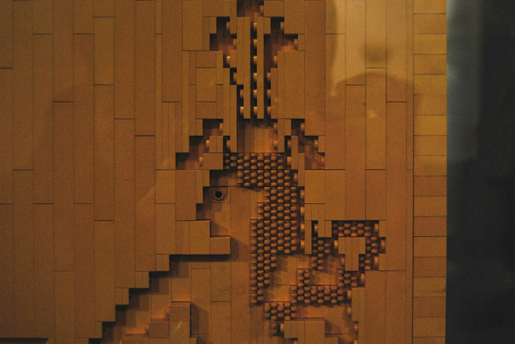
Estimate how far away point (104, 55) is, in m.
0.344
